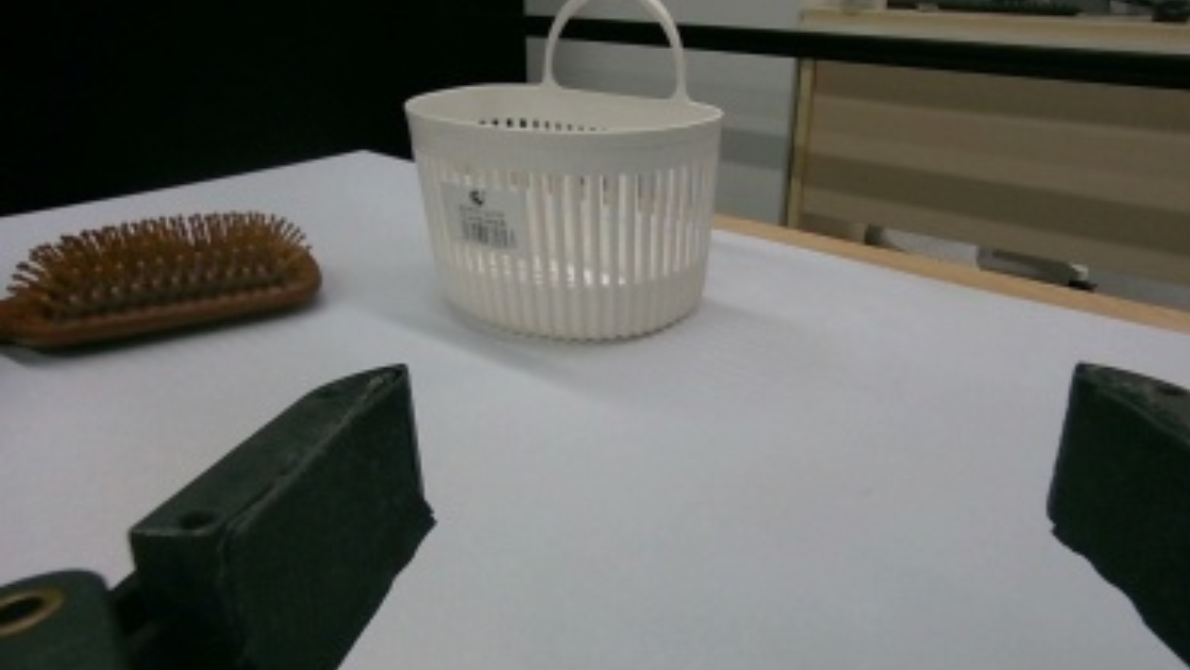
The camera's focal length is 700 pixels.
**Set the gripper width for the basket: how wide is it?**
5.7 inches

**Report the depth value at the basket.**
11.9 inches

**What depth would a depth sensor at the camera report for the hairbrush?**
12.8 inches

